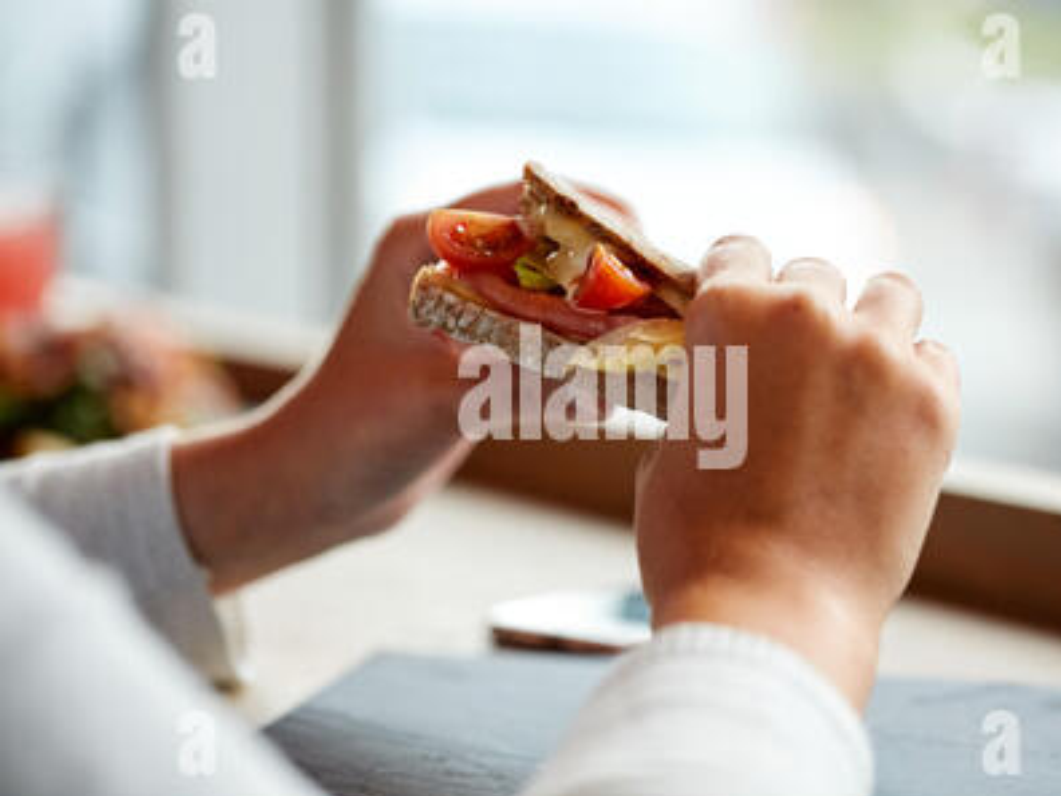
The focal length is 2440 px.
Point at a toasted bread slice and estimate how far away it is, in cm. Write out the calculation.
Location: (505, 333)
Opposite edges: (411, 290), (668, 406)
Size in pixels = √((668 - 411)² + (406 - 290)²) = 282 px
Actual size ≈ 8.4 cm
Depth = focal length × actual size / size in pixels = 2440 × 8.4 / 282 = 72.7 cm
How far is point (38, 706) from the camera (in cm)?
49.6
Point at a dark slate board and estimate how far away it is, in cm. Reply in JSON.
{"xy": [542, 695], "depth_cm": 79.2}
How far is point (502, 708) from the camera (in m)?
0.780
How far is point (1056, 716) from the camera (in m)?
0.768
